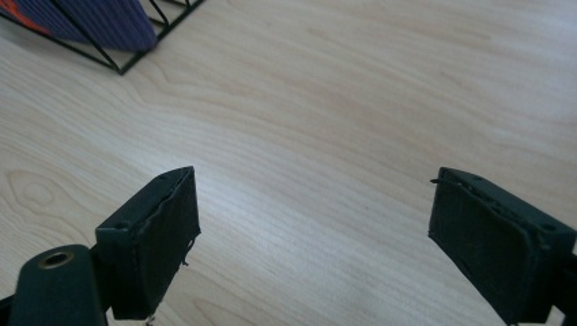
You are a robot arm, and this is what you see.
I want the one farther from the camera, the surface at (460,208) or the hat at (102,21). the hat at (102,21)
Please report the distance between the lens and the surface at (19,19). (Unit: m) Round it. It's about 0.26 m away.
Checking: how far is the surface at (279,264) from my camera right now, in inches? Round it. Depth: 7 in.
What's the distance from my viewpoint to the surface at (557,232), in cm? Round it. Close to 6 cm.
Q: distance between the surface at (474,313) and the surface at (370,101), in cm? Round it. About 15 cm apart.
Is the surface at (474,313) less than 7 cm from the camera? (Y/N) N.
